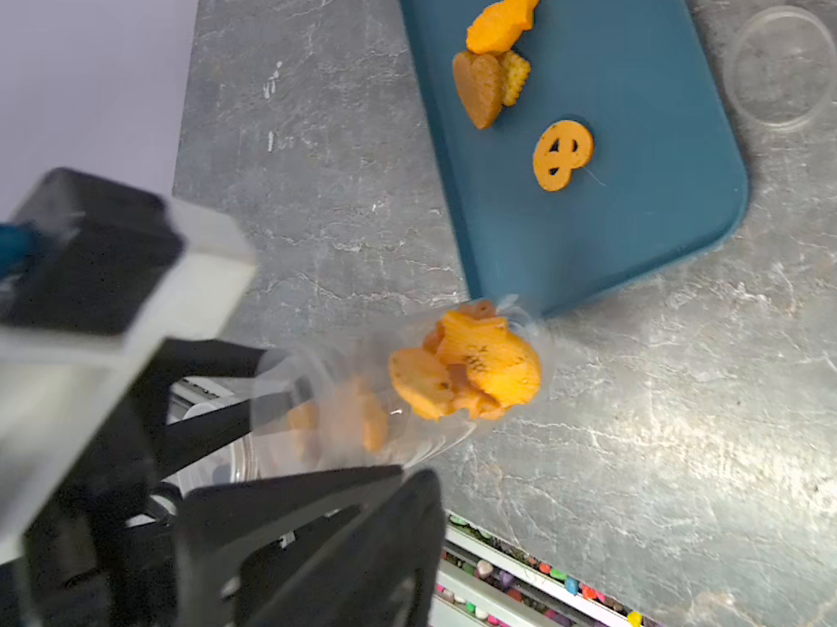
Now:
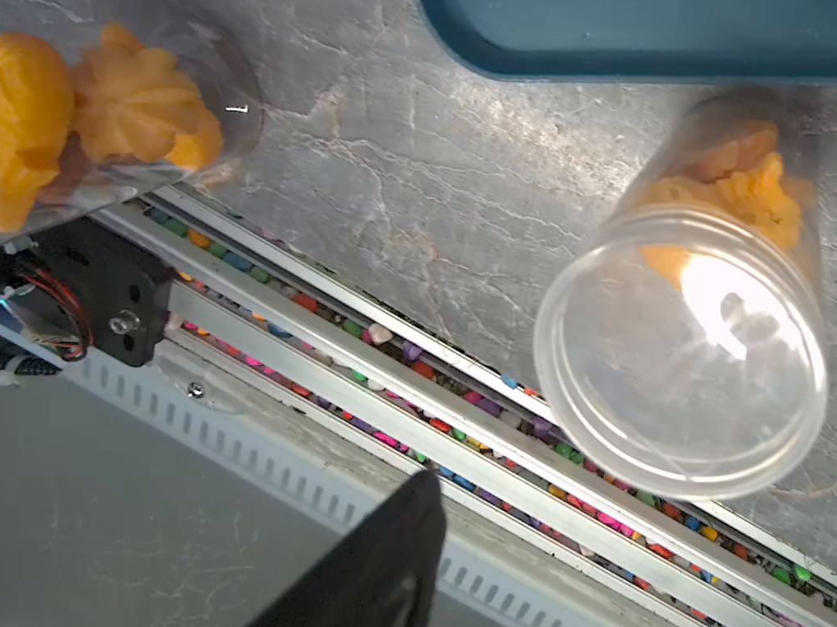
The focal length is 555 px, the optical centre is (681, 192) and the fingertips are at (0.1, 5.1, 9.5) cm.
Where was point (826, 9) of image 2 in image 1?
[662, 229]
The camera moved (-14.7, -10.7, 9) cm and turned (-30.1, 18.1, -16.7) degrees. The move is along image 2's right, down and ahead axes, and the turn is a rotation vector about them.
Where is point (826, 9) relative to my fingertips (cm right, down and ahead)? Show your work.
Match in image 1: (662, 229)
Lens distortion: small
With the camera's turn undone = (662, 229) rotated by (30.1, -18.1, 16.7) degrees = (500, -128)
Shift in x = 500 - 826 = -326 px
Pixels from centre = 500 - 681 = -181 px
Depth = (focal length * move right - pixels from centre * move ahead) / shift = (555 * (-14.7) - (-181) * 9) / (-326) = (-8158.5 - (-1629)) / (-326) = -6529.5 / (-326) = 20.0 cm
Right of the camera: about 5.2 cm
Down from the camera: about -6.1 cm
Offset = (right, down, depth) - fingertips = (5.2, -6.1, 20.0) - (0.1, 5.1, 9.5) = (5.1, -11.2, 10.5) cm
Between the fingers? no
